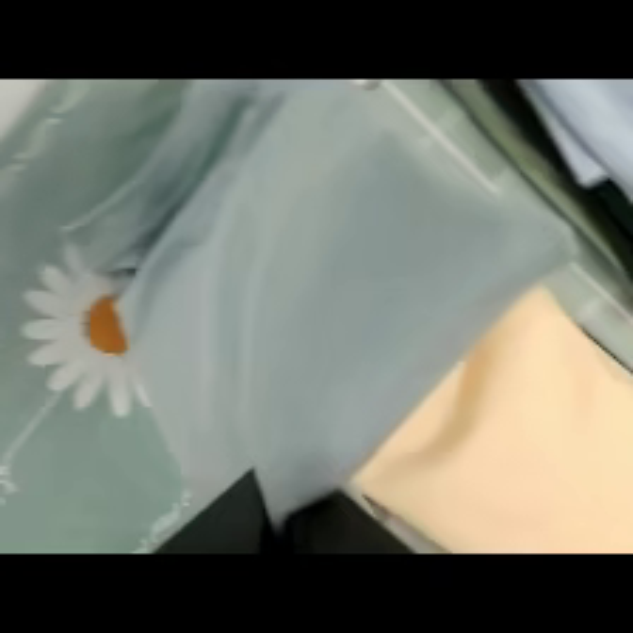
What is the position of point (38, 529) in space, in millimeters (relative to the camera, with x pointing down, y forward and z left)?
(123, 453, 165)

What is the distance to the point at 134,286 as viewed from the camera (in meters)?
0.421

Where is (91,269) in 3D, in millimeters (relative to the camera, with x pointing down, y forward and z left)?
(-54, 422, 119)

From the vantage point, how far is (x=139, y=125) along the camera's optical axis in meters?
0.409

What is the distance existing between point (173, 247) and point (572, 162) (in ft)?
0.834

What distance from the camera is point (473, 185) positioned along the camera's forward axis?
0.411 meters

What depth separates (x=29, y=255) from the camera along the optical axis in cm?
42.4

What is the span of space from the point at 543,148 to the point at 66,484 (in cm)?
38.2

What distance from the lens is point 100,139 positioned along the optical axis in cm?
41.2

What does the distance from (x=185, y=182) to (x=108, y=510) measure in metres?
0.228

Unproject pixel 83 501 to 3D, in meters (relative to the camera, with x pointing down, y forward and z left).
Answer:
(0.103, 0.448, 0.132)

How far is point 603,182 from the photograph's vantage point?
407 millimetres

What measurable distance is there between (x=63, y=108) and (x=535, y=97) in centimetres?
29.3

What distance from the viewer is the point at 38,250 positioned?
423 millimetres

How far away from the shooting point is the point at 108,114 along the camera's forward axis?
0.410 metres

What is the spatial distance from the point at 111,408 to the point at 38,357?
59 millimetres

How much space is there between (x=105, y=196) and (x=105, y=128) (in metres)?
0.042

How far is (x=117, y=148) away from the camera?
1.350 ft
